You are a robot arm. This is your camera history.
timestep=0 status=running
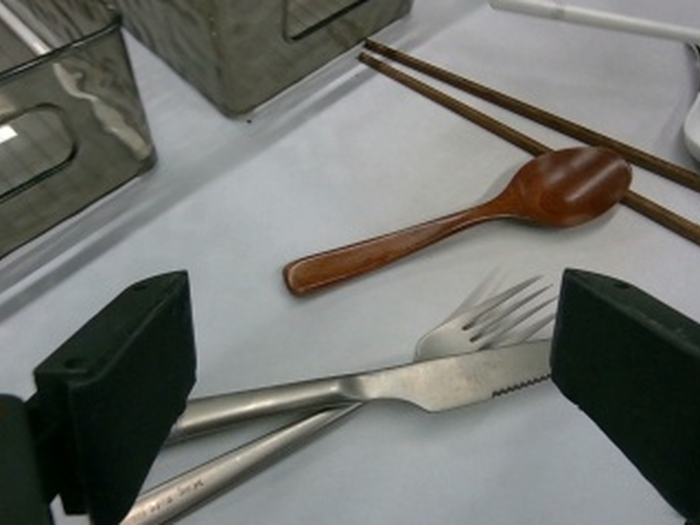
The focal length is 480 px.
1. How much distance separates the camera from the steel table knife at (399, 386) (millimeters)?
180 mm
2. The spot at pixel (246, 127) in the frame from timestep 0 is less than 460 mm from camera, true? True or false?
true
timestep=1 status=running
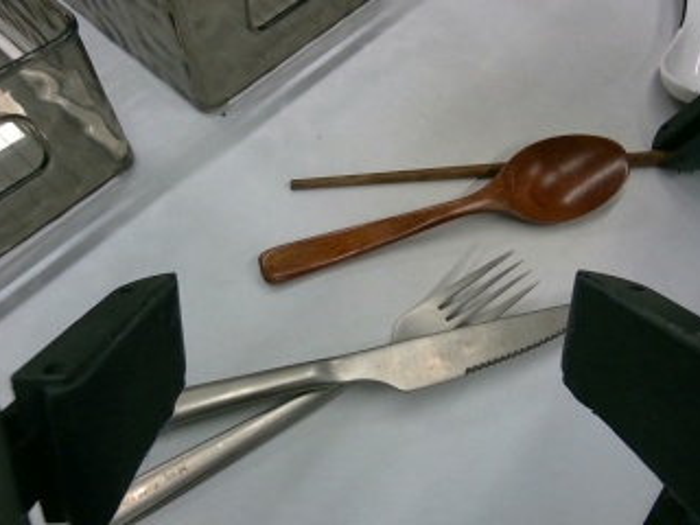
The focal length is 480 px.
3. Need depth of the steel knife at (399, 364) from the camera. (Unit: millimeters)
185 mm
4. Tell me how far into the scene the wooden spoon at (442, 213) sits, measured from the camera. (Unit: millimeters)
224 mm
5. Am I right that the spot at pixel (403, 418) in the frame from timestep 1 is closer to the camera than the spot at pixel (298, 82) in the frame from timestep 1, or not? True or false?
true
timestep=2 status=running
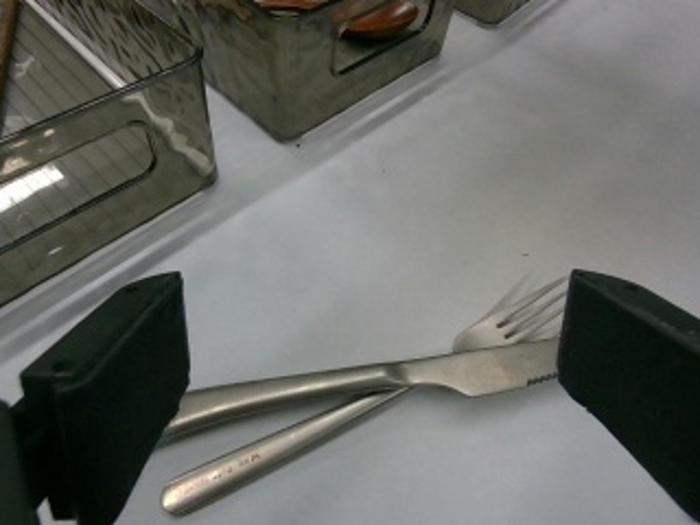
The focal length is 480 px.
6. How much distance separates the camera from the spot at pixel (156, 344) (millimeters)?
82 mm
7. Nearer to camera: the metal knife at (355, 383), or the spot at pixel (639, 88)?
the metal knife at (355, 383)
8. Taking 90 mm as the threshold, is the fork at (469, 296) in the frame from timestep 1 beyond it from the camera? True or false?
true
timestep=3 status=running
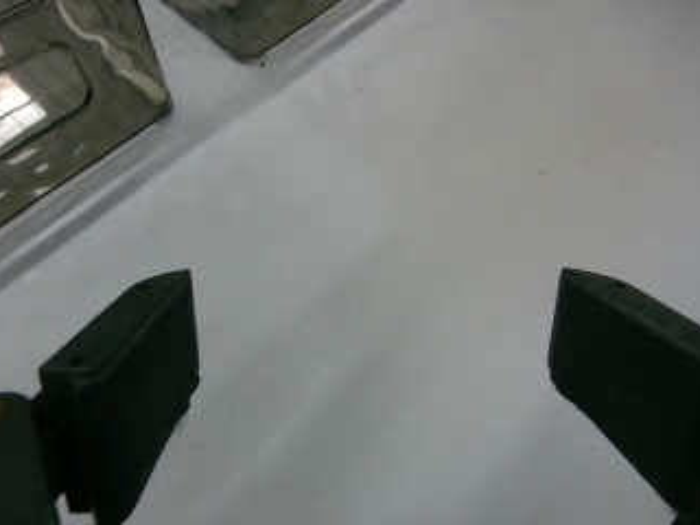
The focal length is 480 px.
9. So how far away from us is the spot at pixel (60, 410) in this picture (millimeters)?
63 mm
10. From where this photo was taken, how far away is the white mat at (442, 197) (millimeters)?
217 mm
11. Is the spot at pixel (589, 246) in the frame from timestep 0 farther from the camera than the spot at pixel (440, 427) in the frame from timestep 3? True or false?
true
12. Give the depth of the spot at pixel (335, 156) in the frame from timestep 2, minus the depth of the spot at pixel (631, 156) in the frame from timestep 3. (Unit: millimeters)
39 mm
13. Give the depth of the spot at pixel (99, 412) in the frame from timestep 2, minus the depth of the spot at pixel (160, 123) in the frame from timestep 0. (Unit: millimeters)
-171 mm
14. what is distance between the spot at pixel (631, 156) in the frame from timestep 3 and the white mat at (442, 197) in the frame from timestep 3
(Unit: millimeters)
99 mm
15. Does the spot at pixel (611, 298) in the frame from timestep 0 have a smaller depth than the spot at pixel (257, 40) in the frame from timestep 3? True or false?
true
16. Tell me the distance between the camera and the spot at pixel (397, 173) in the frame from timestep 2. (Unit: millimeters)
270 mm
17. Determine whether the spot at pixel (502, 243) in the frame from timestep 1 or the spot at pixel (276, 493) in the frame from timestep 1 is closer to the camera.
the spot at pixel (276, 493) in the frame from timestep 1
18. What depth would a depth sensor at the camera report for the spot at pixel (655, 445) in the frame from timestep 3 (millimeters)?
75 mm
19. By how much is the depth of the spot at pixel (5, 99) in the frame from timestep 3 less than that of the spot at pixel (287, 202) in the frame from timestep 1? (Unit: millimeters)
67 mm
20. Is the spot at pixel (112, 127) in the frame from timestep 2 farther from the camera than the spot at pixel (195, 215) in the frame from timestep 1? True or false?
false
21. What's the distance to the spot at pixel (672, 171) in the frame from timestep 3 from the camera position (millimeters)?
232 mm
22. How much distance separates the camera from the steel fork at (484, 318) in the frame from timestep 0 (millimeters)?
212 mm
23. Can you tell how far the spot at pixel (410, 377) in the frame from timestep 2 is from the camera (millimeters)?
194 mm
